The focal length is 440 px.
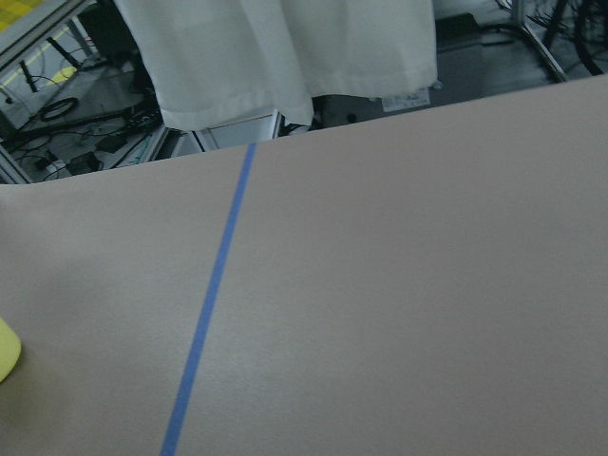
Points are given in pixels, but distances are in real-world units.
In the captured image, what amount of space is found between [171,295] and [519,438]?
27.4cm

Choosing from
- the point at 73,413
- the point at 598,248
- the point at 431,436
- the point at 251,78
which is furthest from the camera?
the point at 251,78

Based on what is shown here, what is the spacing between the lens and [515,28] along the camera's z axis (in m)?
2.04

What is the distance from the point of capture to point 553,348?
256 millimetres

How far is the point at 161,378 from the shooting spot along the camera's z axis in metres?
0.32

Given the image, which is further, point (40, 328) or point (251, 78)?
point (251, 78)

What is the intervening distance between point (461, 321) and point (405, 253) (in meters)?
0.07

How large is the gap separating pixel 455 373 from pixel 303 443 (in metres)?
0.10

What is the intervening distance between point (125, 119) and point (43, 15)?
0.90 metres

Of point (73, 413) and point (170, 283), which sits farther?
point (170, 283)

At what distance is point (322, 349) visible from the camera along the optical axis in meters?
0.30

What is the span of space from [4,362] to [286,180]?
0.29 meters

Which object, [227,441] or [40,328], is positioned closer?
[227,441]

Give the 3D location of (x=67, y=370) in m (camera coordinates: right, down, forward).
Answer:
(-0.187, 0.112, 0.348)

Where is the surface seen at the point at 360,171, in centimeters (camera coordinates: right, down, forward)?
(5.4, -5.6, 42.4)

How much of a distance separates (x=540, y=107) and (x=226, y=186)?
0.32m

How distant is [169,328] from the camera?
350 millimetres

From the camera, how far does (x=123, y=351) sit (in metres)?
0.35

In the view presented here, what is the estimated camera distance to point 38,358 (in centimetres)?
36.6

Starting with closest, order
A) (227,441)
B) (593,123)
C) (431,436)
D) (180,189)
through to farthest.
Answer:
1. (431,436)
2. (227,441)
3. (593,123)
4. (180,189)

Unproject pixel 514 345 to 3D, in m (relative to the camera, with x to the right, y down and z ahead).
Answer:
(0.126, 0.069, 0.264)

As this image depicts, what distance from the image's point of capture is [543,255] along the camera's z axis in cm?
30.2

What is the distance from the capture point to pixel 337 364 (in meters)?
0.29
